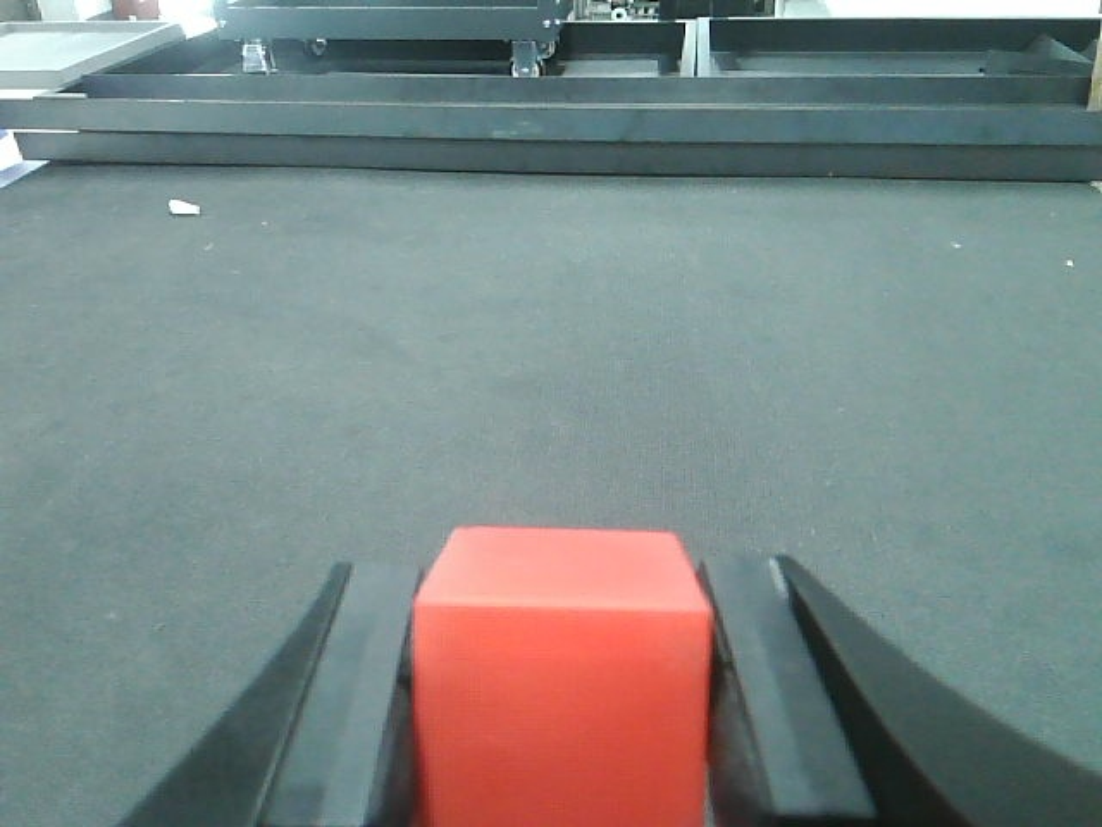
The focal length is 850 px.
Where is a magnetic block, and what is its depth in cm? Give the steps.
Pixel: (563, 638)
Edge pixels: (414, 677), (708, 677)
Size in the image = 708 - 414 = 294 px
Real size ~ 3.3 cm
Distance from the camera = focal length * real size / size in the image = 850 * 3.3 / 294 = 9.5 cm
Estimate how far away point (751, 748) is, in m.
0.082
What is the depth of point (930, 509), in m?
0.514
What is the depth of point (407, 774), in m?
0.089
